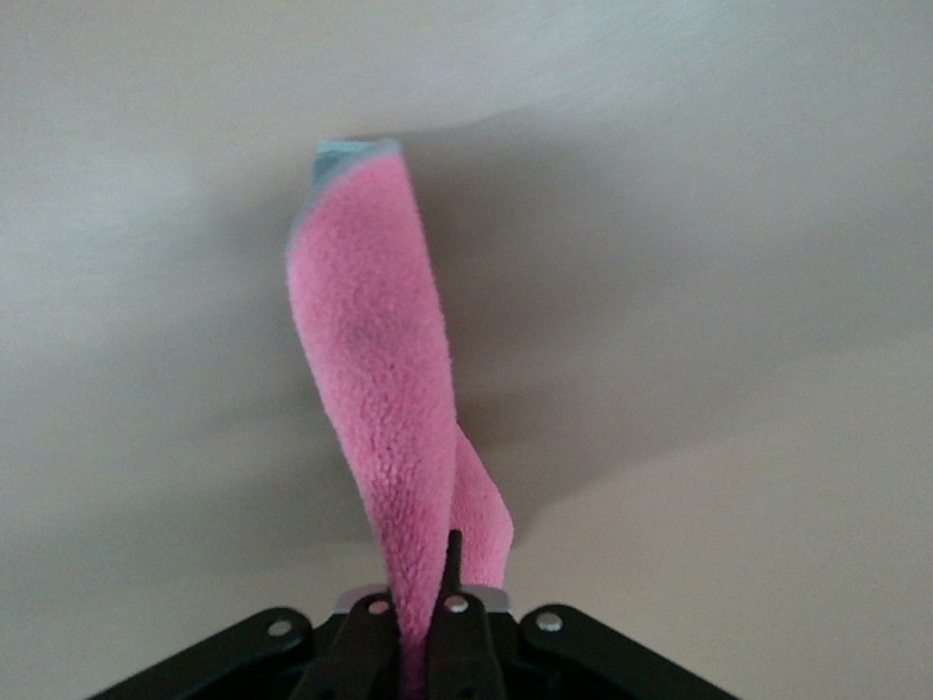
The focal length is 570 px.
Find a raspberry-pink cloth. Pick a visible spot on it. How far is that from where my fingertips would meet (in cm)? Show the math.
Where the fingertips would meet: at (433, 557), depth ≈ 16.4 cm
Raspberry-pink cloth: at (360, 280), depth ≈ 15.0 cm
Ahead = object depth - fingertip depth = 15.0 - 16.4 = -1.4 cm
Right of the fingertips ≈ -1.8 cm
Down from the fingertips ≈ -7.9 cm
Straight-line distance = sqrt(ahead^2 + right^2 + down^2) = sqrt((-1.4)^2 + (-1.8)^2 + (-7.9)^2) = 8.2 cm
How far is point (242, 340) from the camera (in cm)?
25.1
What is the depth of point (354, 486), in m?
0.278
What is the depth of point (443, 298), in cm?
23.8
